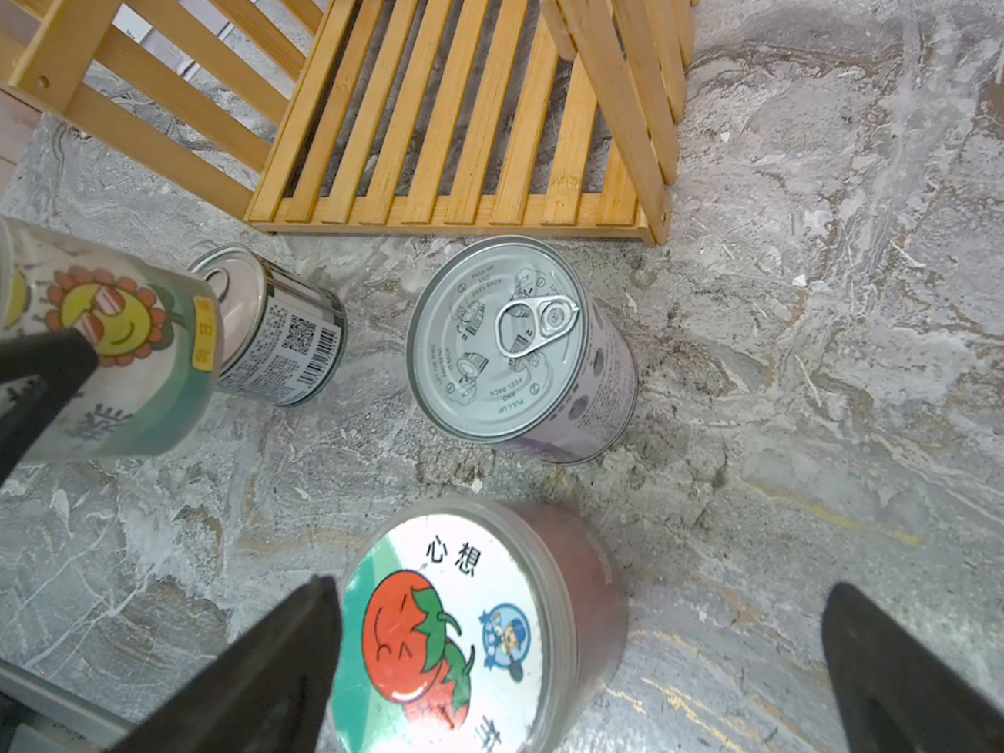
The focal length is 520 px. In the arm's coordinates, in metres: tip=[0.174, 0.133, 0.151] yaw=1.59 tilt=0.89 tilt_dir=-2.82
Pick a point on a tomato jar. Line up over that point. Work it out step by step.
Tomato jar: pixel (482, 605)
Where the gripper would land: (696, 565)
Error right in the image: about -0.053 m
Error up in the image: about -0.007 m
Image right, in the arm's axes = (cos(yaw), sin(yaw)) = (cos(1.59), sin(1.59)) = (-0.019, 1.000)
Image up, in the arm's axes = (-sin(yaw), cos(yaw)) = (-1.000, -0.019)
Move = error right * image right + error up * image up = -0.053 * (-0.019, 1.000) + (-0.007) * (-1.000, -0.019) = (0.008, -0.053) m
Goal = tip + move = (0.174, 0.133) + (0.008, -0.053) = (0.182, 0.080) m
Distance to move = sqrt(0.008^2 + (-0.053)^2) = 0.054 m
Lined up already (within 0.02 m)? 0.054 >= 0.02, so no
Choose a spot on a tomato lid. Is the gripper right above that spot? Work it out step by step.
Tomato lid: pixel (436, 692)
Where the gripper would land: (696, 565)
Error right in the image: about -0.067 m
Error up in the image: about -0.030 m
Image right, in the arm's axes = (cos(yaw), sin(yaw)) = (cos(1.59), sin(1.59)) = (-0.019, 1.000)
Image up, in the arm's axes = (-sin(yaw), cos(yaw)) = (-1.000, -0.019)
Move = error right * image right + error up * image up = -0.067 * (-0.019, 1.000) + (-0.030) * (-1.000, -0.019) = (0.031, -0.066) m
Goal = tip + move = (0.174, 0.133) + (0.031, -0.066) = (0.205, 0.067) m
Distance to move = sqrt(0.031^2 + (-0.066)^2) = 0.073 m
Lined up (within 0.02 m)? 0.073 >= 0.02, so no
